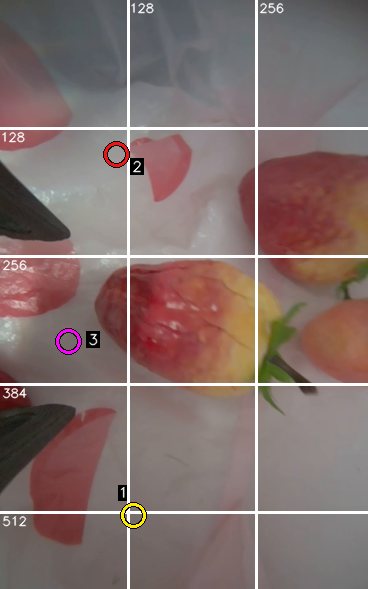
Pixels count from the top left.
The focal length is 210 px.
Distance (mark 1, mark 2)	198 mm
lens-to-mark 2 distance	129 mm
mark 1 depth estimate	98 mm
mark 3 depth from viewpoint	109 mm
